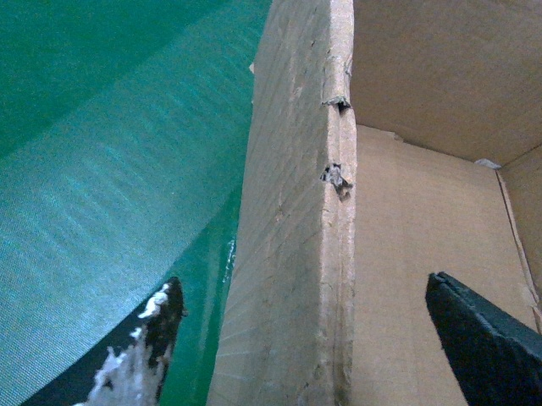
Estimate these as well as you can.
[request] is pixel [398, 126] closer than 80 cm to the camera
[reply] yes
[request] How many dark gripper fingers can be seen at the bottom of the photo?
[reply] two fingers
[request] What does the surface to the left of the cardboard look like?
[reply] a smooth green surface
[request] How far is the spot @ [102, 169] away from pixel [294, 150]?
[reply] about 20.9 cm
[request] When you look at this photo, can you tell me which of the two, pixel [186, 102] or pixel [2, 249], is positioned farther away from the camera that took it?
[reply] pixel [186, 102]
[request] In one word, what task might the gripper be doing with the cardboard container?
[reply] grasping
[request] Can you tell how far the spot @ [102, 169] is from the camera?
[reply] about 27.0 cm
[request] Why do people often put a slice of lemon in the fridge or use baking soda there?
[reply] They do it to help reduce unpleasant smells.
